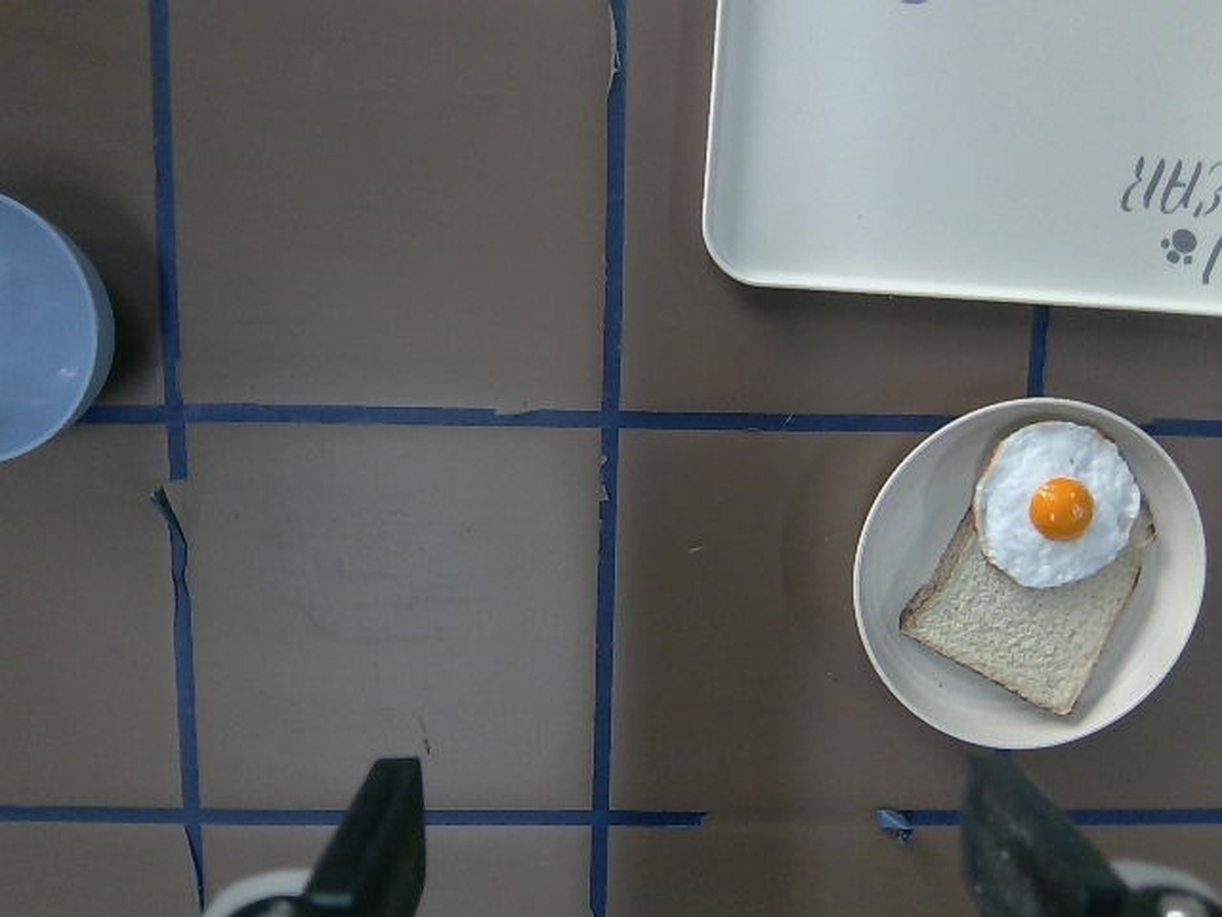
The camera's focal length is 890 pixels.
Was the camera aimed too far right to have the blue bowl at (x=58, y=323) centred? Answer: Yes
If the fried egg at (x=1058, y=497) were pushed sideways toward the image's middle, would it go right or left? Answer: Left
